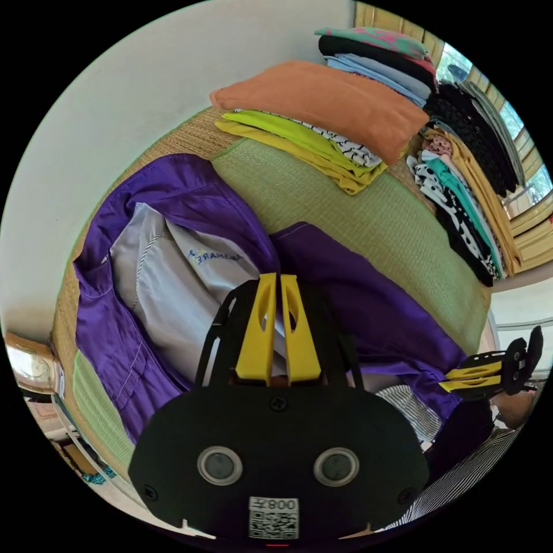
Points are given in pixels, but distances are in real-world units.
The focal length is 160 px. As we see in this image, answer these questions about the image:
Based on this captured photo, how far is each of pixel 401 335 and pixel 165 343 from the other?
30.0 cm

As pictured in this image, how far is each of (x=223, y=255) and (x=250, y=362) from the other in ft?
0.442

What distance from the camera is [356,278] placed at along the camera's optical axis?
174 mm

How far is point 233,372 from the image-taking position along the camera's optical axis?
0.207 ft

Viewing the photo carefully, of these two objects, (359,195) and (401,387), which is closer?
(401,387)

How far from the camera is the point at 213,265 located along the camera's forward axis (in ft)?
0.545

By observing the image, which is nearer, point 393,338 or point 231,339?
point 231,339

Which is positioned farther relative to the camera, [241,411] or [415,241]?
[415,241]

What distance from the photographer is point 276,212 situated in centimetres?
21.3

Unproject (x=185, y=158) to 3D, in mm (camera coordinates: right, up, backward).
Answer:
(-143, 187, -178)

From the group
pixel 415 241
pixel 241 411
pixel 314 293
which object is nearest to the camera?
pixel 241 411

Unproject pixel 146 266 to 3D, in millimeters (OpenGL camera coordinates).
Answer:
(-168, 20, -163)

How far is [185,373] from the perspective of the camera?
163 millimetres

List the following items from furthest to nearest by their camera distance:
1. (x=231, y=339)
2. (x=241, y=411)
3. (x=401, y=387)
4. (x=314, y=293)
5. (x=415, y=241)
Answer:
(x=415, y=241) → (x=401, y=387) → (x=314, y=293) → (x=231, y=339) → (x=241, y=411)

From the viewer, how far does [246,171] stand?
224mm

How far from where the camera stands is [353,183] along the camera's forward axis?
201 mm

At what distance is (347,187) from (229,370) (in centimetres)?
25.8

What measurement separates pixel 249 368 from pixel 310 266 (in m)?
0.138

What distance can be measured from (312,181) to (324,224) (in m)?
0.078

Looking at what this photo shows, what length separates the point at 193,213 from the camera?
0.185 meters

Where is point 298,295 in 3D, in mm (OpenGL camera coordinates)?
(12, -8, -102)

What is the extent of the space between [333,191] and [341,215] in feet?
0.144

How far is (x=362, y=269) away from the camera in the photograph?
17.4 cm
